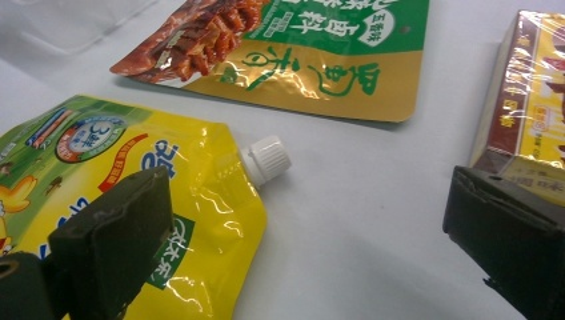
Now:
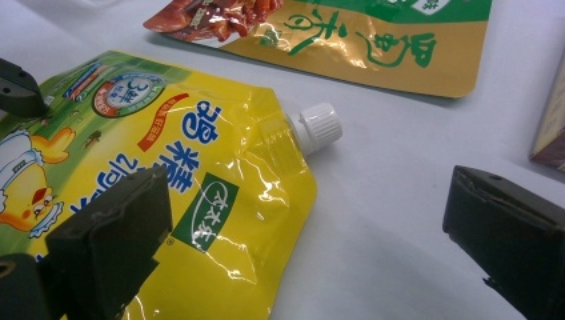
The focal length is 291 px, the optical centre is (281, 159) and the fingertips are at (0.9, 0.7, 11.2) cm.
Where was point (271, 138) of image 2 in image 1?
[224, 172]
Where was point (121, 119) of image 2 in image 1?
[82, 163]
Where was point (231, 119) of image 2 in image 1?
[188, 156]
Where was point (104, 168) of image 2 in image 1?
[65, 213]
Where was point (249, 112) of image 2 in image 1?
[205, 148]
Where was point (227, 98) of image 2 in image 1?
[184, 135]
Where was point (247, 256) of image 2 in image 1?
[203, 289]
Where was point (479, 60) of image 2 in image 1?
[417, 86]
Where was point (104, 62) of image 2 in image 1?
[69, 106]
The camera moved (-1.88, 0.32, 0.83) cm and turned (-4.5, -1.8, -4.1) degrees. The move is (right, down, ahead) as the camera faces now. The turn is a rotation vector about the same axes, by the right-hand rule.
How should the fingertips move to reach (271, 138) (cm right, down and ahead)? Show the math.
Match in image 1: (224, 172)
Lens distortion: small
With the camera's turn undone = (224, 172) rotated by (4.5, 1.8, 4.1) degrees = (233, 145)
Parallax in x = 233 - 271 = -38 px
Pixels from centre = 233 - 281 = -48 px
Depth = (focal length * move right - pixels from centre * move ahead) / parallax = (291 * (-1.88) - (-48) * 0.83) / (-38) = (-547.08 - (-39.84)) / (-38) = -507.24 / (-38) = 13.3 cm
Right of the camera = (x - centre x) * depth / focal length = (271 - 281) * 13.3 / 291 = -0.5 cm
Down from the camera = (y - centre y) * depth / focal length = (138 - 159) * 13.3 / 291 = -1.0 cm
From the fingertips = (right, down, depth) - fingertips = (-0.5, -1.0, 13.3) - (0.9, 0.7, 11.2) = (-1.4, -1.7, 2.1) cm
Between the fingers? no
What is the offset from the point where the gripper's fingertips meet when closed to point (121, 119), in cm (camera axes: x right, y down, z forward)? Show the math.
Match in image 1: (82, 163)
Lens distortion: small
With the camera's turn undone = (82, 163) rotated by (4.5, 1.8, 4.1) degrees = (95, 127)
Parallax in x = 95 - 121 = -26 px
Pixels from centre = 95 - 281 = -186 px
Depth = (focal length * move right - pixels from centre * move ahead) / parallax = (291 * (-1.88) - (-186) * 0.83) / (-26) = (-547.08 - (-154.38)) / (-26) = -392.7 / (-26) = 15.1 cm
Right of the camera = (x - centre x) * depth / focal length = (121 - 281) * 15.1 / 291 = -8.3 cm
Down from the camera = (y - centre y) * depth / focal length = (119 - 159) * 15.1 / 291 = -2.1 cm
From the fingertips = (right, down, depth) - fingertips = (-8.3, -2.1, 15.1) - (0.9, 0.7, 11.2) = (-9.2, -2.8, 3.9) cm
Between the fingers? no
